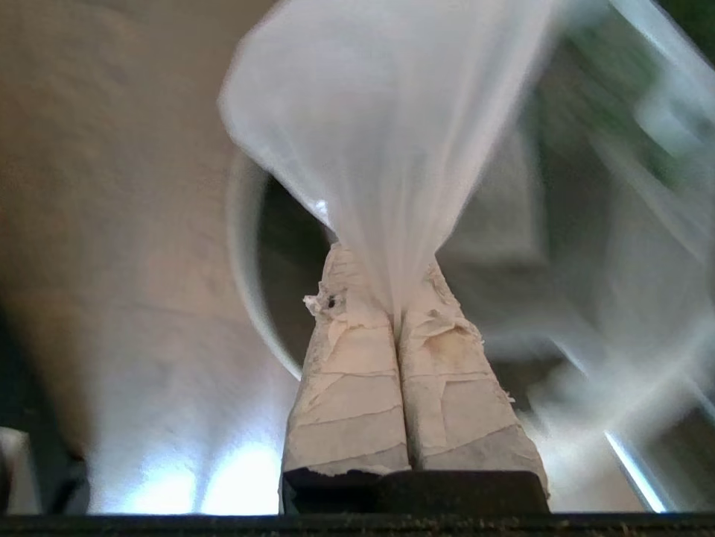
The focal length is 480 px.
[INFO] depth to point (144,86) (m): 0.441
[INFO] point (144,86) to point (191,225) straight line (m): 0.147
[INFO] depth of point (49,166) (m): 0.478
[INFO] point (139,291) camera depth (m): 0.563
[INFO] distance camera to point (191,225) (m): 0.520
[INFO] point (49,166) to point (173,432) dist (m): 0.406
[INFO] point (211,462) camera distance (m): 0.724
